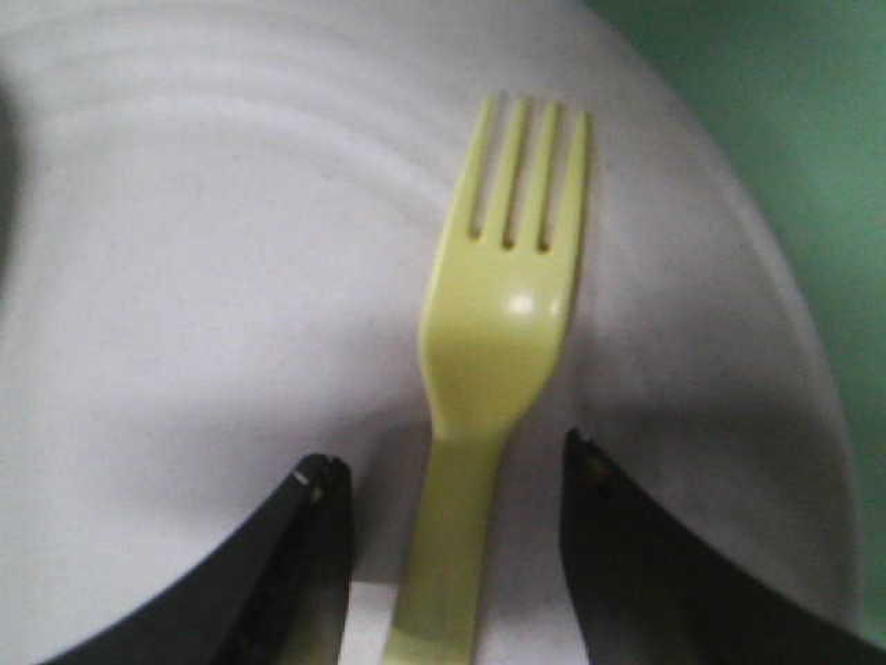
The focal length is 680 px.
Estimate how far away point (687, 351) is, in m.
0.119
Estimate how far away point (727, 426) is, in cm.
12.0
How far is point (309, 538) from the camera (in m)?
0.089
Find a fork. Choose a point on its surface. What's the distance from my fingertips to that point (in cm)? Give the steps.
Where the fingertips would meet: at (456, 503), depth ≈ 11.7 cm
Fork: at (485, 387), depth ≈ 11.8 cm
Forward = object depth - fingertip depth = 11.8 - 11.7 = 0.1 cm
Right of the fingertips ≈ 0.5 cm
Down from the fingertips ≈ -2.0 cm
Total distance = √(forward² + right² + down²) = √(0.1² + 0.5² + (-2.0)²) = 2.1 cm
